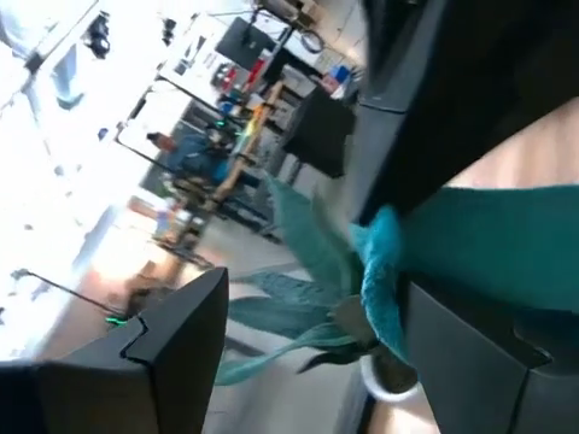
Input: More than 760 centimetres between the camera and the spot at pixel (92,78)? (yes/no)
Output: No.
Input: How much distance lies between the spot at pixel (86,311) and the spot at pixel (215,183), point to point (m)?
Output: 1.865 metres.
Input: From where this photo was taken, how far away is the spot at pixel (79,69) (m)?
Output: 3.931 metres.
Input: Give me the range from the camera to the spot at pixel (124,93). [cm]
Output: 425.9 centimetres.
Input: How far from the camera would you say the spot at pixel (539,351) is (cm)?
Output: 6.2 centimetres.
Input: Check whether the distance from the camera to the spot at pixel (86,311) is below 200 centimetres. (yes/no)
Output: No.
